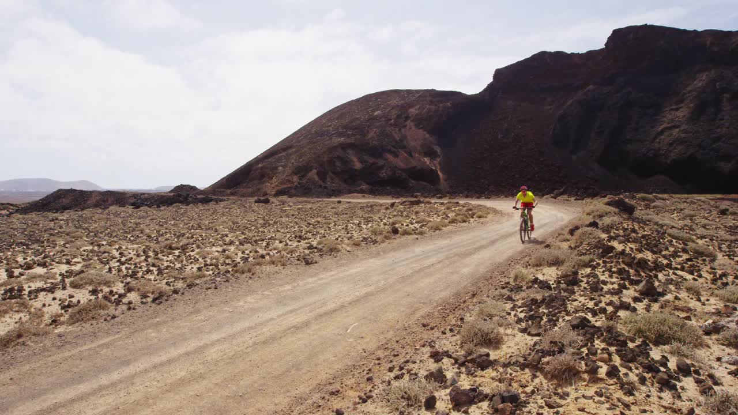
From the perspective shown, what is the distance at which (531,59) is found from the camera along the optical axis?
75312mm

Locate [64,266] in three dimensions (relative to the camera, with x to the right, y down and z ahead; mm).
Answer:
(-11217, 2154, 14031)

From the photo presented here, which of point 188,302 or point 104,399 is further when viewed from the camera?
point 188,302

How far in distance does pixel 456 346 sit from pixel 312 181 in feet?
165

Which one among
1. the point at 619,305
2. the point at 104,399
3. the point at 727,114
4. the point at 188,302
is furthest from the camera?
the point at 727,114

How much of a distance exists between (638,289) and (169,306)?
36.5 feet

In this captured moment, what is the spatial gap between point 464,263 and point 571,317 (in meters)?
6.07

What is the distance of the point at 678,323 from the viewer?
243 inches

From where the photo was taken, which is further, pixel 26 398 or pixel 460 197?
pixel 460 197

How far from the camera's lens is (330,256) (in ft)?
50.2

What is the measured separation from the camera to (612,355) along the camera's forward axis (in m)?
5.50

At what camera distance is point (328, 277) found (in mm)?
12141

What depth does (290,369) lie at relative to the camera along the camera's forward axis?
6.34 metres

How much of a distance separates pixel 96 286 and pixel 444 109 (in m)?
68.2

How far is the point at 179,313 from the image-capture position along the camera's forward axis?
925cm

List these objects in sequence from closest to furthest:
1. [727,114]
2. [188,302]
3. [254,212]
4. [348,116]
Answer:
[188,302] < [254,212] < [727,114] < [348,116]

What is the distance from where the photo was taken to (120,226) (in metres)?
26.0

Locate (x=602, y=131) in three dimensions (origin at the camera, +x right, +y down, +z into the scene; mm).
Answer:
(33697, -11011, 54938)

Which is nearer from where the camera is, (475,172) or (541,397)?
(541,397)

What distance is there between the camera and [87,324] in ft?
28.5

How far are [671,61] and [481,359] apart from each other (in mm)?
68184

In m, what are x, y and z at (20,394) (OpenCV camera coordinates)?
(-5.37, 2.88, 5.88)

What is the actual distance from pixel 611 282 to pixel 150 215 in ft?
121
